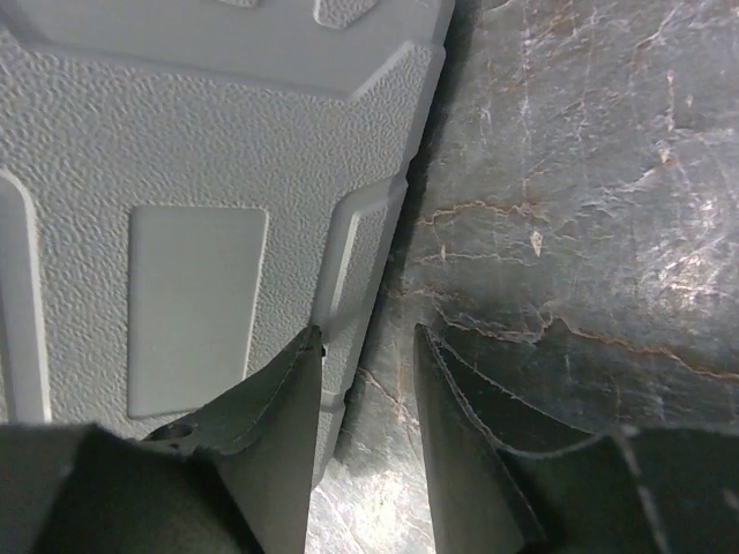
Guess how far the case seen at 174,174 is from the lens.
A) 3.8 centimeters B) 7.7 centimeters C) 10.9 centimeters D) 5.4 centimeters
C) 10.9 centimeters

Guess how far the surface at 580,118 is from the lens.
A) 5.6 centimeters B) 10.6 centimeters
B) 10.6 centimeters

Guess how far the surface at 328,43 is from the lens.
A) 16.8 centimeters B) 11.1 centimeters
B) 11.1 centimeters

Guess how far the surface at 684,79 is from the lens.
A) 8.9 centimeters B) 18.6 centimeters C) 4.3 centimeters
A) 8.9 centimeters

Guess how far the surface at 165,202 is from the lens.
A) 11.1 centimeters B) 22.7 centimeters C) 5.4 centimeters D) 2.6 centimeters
A) 11.1 centimeters

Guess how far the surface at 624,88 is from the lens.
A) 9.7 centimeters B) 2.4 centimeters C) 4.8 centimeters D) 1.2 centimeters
A) 9.7 centimeters

